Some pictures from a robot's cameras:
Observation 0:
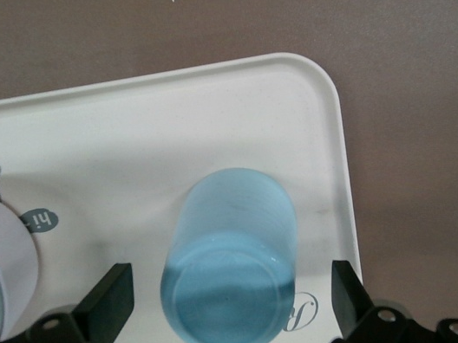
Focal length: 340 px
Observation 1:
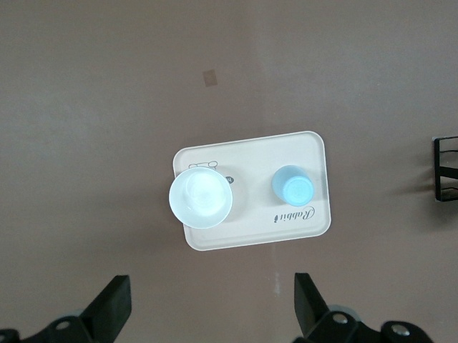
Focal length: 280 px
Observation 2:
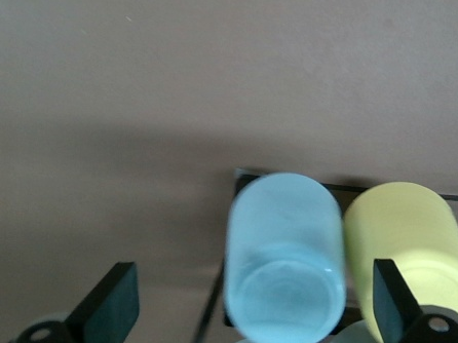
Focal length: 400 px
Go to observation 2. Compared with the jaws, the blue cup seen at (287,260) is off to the right.
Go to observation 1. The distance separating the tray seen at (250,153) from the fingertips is 0.416 metres.
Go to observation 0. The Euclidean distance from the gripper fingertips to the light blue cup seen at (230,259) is 0.042 metres.
